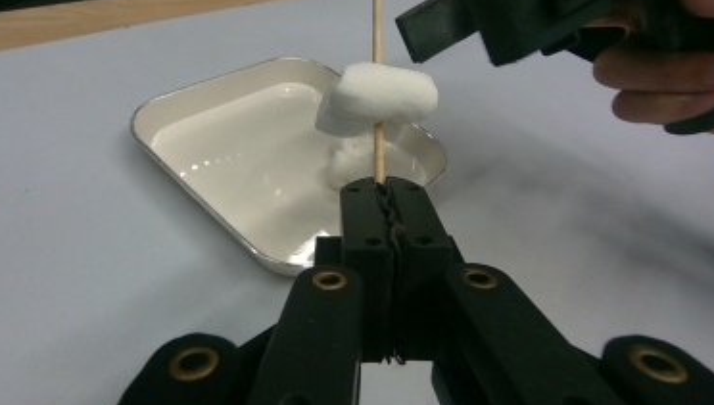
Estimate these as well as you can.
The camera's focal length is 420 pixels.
**Question:** Can you measure the wooden strip at [77, 14] to the white marshmallow at [377, 96]? Tell me briefly.
**Answer:** The distance separating the wooden strip at [77, 14] and the white marshmallow at [377, 96] is roughly 14.5in.

**Question:** Guess how far the white tray at [221, 133] is from the lens. Tell me briefly.
**Answer:** The white tray at [221, 133] lies at roughly 10.3in from the camera.

**Question:** How far do you reckon the spot at [684, 162] is from the white tray at [221, 133]? Tell me briefly.
**Answer:** Going straight from the spot at [684, 162] to the white tray at [221, 133] covers 15.3in.

